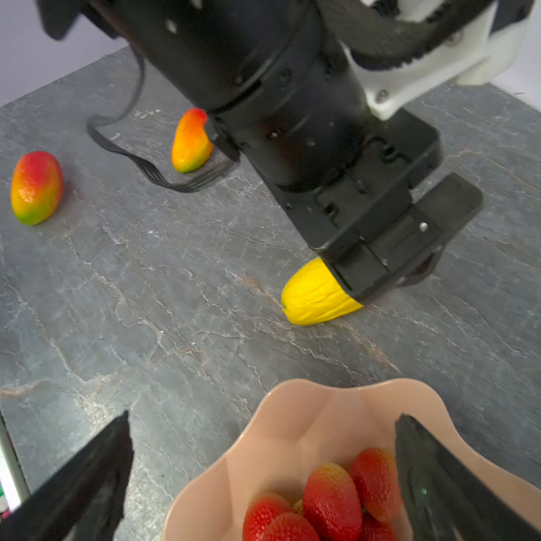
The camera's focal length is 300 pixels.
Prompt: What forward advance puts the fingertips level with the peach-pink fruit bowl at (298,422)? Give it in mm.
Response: approximately 88 millimetres

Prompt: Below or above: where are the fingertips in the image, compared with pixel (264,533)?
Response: above

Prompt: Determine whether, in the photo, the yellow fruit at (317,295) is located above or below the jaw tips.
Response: above

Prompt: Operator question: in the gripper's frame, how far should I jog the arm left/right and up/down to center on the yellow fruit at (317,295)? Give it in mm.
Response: 51 millimetres right / 57 millimetres down

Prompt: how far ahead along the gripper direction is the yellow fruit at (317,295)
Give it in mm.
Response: approximately 161 millimetres

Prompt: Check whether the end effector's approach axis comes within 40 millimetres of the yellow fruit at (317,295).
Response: no

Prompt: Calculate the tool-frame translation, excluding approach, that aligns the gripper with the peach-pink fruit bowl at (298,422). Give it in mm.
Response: 29 millimetres right / 114 millimetres down

